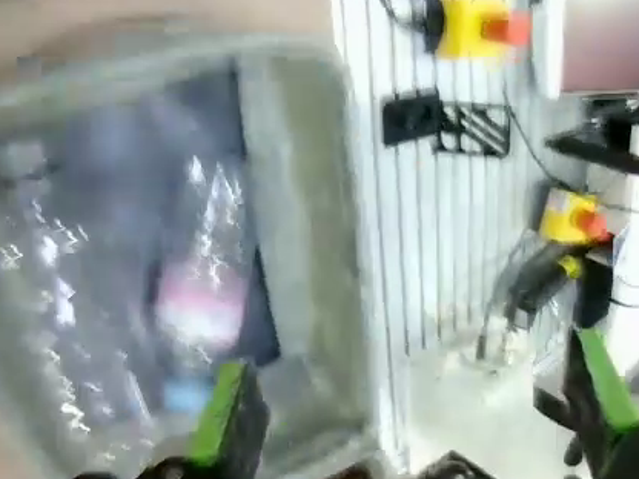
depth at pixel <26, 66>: 27.4 cm
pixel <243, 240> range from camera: 37.6 cm
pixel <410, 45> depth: 57.4 cm
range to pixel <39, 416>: 28.4 cm
